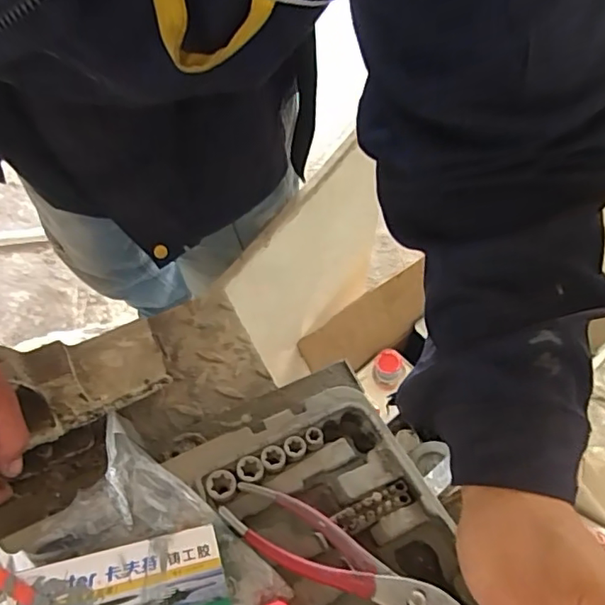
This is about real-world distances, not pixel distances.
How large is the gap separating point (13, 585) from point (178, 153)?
0.362m

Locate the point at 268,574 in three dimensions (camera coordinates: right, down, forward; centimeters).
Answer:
(-2.6, 20.1, 38.3)

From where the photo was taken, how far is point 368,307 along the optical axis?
102.5cm

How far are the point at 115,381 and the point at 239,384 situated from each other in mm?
121

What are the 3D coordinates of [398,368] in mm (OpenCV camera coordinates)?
(162, 120, 973)

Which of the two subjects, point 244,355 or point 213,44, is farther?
point 244,355

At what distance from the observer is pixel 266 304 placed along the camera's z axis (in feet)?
3.734

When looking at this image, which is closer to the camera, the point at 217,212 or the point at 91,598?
the point at 91,598

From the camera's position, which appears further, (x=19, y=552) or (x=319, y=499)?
(x=319, y=499)

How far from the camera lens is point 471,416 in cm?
31.1

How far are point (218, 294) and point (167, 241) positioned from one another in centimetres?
7.7

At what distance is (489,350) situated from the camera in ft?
1.044

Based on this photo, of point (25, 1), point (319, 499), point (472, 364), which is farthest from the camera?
point (319, 499)

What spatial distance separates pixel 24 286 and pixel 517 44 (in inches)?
61.37

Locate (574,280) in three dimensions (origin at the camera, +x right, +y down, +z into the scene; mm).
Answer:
(149, -9, 327)

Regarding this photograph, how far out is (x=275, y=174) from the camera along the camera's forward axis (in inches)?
22.32

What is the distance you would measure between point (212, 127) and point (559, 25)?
0.886 ft

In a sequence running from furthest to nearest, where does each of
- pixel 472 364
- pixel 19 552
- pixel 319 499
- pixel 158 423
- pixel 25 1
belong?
pixel 158 423 → pixel 319 499 → pixel 19 552 → pixel 472 364 → pixel 25 1

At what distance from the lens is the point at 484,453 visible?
0.971 feet

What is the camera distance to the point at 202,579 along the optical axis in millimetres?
354

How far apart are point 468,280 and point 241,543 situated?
0.245m

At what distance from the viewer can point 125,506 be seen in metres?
0.401

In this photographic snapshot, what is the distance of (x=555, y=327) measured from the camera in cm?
30.7
